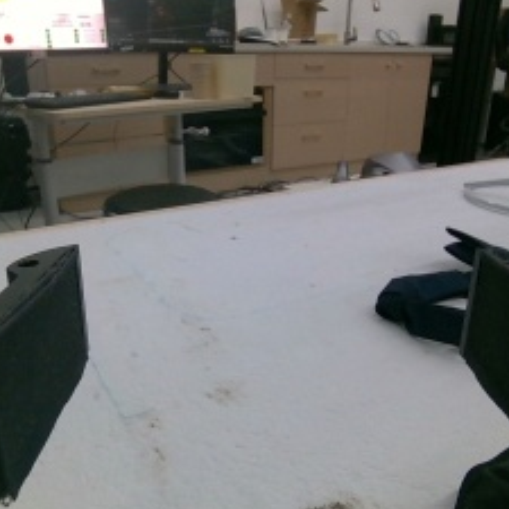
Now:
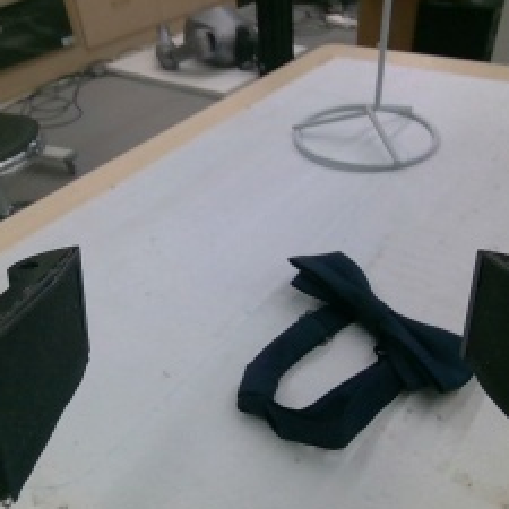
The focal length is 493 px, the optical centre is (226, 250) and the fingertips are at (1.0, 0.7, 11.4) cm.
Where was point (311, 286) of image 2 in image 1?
[466, 252]
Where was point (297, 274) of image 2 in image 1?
[454, 242]
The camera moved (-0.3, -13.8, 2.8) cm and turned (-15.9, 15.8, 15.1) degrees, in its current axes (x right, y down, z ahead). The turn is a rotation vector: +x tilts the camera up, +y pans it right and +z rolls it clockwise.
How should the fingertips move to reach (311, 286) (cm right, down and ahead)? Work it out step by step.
Match in image 1: (466, 252)
Lens distortion: small
With the camera's turn undone = (466, 252) rotated by (15.9, -15.8, -15.1) degrees = (298, 74)
Shift in y = 74 - 286 = -212 px
Pixels from centre = 74 - 250 = -176 px
Depth = (focal length * move down - pixels from centre * move ahead) / shift = (493 * (-13.8) - (-176) * 2.8) / (-212) = (-6803.4 - (-492.8)) / (-212) = -6310.6 / (-212) = 29.8 cm
Right of the camera = (x - centre x) * depth / focal length = (311 - 226) * 29.8 / 493 = 5.1 cm
Down from the camera = (y - centre y) * depth / focal length = (286 - 250) * 29.8 / 493 = 2.2 cm
From the fingertips = (right, down, depth) - fingertips = (5.1, 2.2, 29.8) - (1.0, 0.7, 11.4) = (4.1, 1.5, 18.4) cm
Would the fingertips close on that exact spot? no
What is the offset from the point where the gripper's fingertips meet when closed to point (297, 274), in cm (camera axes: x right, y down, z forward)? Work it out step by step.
Match in image 1: (454, 242)
Lens distortion: small
With the camera's turn undone = (454, 242) rotated by (15.9, -15.8, -15.1) degrees = (286, 67)
Shift in y = 67 - 274 = -207 px
Pixels from centre = 67 - 250 = -183 px
Depth = (focal length * move down - pixels from centre * move ahead) / shift = (493 * (-13.8) - (-183) * 2.8) / (-207) = (-6803.4 - (-512.4)) / (-207) = -6291 / (-207) = 30.4 cm
Right of the camera = (x - centre x) * depth / focal length = (297 - 226) * 30.4 / 493 = 4.4 cm
Down from the camera = (y - centre y) * depth / focal length = (274 - 250) * 30.4 / 493 = 1.5 cm
From the fingertips = (right, down, depth) - fingertips = (4.4, 1.5, 30.4) - (1.0, 0.7, 11.4) = (3.4, 0.8, 19.0) cm
Would the fingertips close on that exact spot? no
